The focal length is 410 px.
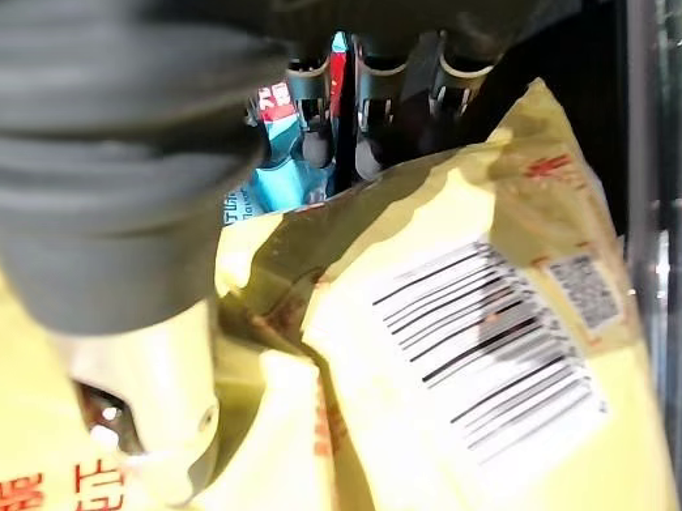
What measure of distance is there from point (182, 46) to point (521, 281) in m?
0.089

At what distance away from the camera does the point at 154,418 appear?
0.066m

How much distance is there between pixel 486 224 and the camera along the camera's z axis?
0.350 feet

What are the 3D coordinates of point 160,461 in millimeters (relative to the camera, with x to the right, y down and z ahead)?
(-31, 36, 69)

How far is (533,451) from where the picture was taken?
0.291 ft

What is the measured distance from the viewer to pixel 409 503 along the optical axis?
8.3 centimetres

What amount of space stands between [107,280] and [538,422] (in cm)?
8.9

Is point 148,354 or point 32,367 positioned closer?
point 148,354

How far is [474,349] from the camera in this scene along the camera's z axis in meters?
0.094

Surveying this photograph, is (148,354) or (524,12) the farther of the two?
(524,12)

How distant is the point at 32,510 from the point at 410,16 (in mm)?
117

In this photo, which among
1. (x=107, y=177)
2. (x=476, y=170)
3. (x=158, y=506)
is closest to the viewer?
(x=107, y=177)

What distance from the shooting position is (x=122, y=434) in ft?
0.215

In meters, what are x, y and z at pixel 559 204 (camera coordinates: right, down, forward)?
(0.057, -0.013, 0.114)

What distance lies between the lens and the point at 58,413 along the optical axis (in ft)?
0.267

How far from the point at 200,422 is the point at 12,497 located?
0.144 feet

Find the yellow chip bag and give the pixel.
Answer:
(487,358)

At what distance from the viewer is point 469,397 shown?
0.297 ft
